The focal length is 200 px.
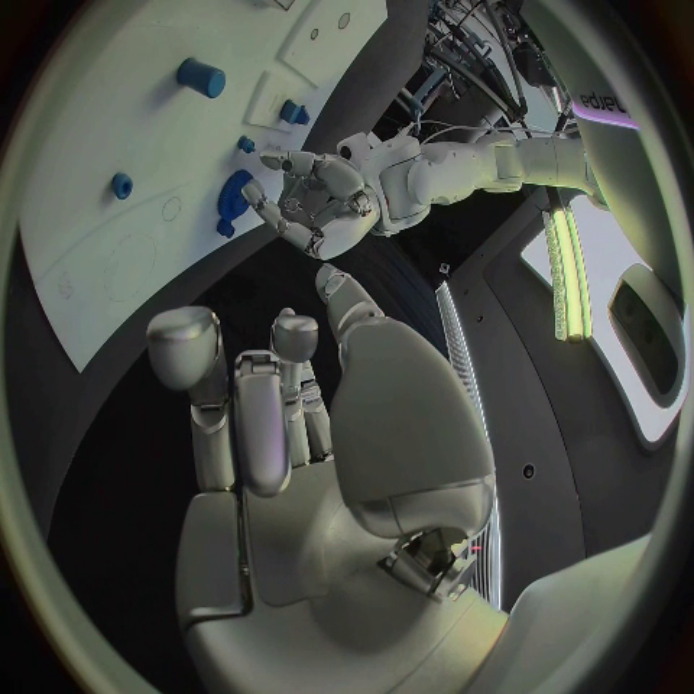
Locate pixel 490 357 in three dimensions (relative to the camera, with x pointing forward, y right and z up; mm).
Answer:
(1540, 1420, -80)

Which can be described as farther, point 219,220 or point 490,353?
point 490,353

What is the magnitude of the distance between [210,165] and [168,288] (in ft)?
0.478

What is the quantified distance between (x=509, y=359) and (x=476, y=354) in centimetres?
37.0

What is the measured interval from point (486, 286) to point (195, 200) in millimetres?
2634

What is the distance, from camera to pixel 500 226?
80.24 inches

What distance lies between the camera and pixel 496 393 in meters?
1.349

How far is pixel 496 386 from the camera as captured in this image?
1374 millimetres

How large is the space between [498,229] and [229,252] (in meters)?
3.250

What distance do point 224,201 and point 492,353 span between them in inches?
82.44

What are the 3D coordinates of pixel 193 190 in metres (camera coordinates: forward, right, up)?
(0.143, -0.155, 0.132)

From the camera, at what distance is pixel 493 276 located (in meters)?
1.882

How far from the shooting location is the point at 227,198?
0.194 m

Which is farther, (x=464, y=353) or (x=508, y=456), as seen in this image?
(x=464, y=353)

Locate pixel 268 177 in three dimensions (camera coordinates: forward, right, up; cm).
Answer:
(26.1, -12.0, 22.3)

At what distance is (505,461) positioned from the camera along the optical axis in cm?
104.2

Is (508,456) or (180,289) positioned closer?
(180,289)

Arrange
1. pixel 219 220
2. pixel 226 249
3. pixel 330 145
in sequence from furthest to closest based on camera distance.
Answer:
1. pixel 330 145
2. pixel 226 249
3. pixel 219 220

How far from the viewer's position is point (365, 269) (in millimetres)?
1636

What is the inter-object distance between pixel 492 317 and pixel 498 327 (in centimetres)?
15.0

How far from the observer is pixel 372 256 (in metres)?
1.839

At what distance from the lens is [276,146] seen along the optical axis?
0.699 ft

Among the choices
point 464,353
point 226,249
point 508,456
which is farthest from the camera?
point 464,353
